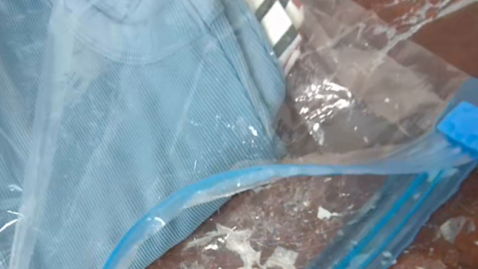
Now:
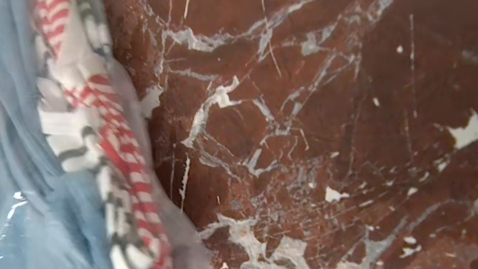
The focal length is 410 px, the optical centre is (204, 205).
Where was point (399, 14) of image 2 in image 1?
[387, 72]
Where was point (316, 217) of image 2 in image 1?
[308, 231]
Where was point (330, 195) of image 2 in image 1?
[322, 213]
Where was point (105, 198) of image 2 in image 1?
moved
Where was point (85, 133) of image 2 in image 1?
moved
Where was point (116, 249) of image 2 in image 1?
moved
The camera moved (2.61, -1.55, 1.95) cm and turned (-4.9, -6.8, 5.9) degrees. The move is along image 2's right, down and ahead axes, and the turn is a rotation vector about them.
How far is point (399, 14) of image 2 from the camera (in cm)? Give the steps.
Same point in image 1: (387, 72)
Lens distortion: small, but non-square pixels can throw off triangulation
Estimated depth ≈ 15.1 cm
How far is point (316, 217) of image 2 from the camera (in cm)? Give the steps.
Same point in image 1: (308, 231)
Lens distortion: small
Corrected for the turn = (308, 231) rotated by (4.9, 6.8, -5.9) degrees = (362, 182)
Shift in x = 362 - 316 = 46 px
Pixels from centre = 362 - 204 = 158 px
Depth = (focal length · move right - pixels from centre · move ahead) / shift = (410 · 2.61 - 158 · 1.95) / 46 = (1070.1 - 308.1) / 46 = 762 / 46 = 16.6 cm
